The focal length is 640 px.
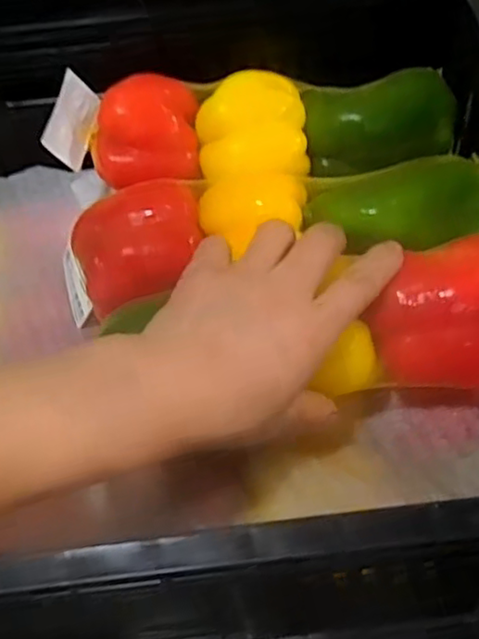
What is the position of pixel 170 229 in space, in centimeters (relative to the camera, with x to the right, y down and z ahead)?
(-4.5, -5.9, 42.4)

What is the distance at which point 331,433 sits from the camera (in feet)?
1.331

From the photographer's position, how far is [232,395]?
11.24 inches

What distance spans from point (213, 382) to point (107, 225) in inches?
7.31

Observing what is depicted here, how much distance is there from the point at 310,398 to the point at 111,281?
160 millimetres

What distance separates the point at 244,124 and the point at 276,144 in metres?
0.027

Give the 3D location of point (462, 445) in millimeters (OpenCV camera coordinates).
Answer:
(131, 74, 371)

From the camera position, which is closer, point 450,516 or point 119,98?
point 450,516

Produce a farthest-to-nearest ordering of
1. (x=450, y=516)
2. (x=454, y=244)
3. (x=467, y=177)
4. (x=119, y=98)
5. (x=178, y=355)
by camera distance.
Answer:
(x=119, y=98)
(x=467, y=177)
(x=454, y=244)
(x=178, y=355)
(x=450, y=516)

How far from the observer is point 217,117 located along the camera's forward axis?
0.464 meters

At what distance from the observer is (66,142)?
45.4 cm

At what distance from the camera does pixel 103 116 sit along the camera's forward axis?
451 millimetres

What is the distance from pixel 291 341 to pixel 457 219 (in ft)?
0.538

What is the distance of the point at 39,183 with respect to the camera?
20.53 inches

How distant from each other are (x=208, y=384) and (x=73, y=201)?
0.961 feet

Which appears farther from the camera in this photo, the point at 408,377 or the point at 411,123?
the point at 411,123

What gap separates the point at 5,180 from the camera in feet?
1.735

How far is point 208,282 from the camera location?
0.319 m

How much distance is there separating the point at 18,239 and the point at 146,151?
0.426 feet

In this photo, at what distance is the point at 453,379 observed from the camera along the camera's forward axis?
372mm

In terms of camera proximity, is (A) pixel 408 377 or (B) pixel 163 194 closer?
(A) pixel 408 377

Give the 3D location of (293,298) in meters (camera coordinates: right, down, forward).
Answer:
(0.027, -0.010, 0.317)

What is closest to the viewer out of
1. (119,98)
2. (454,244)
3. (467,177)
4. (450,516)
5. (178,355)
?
(450,516)
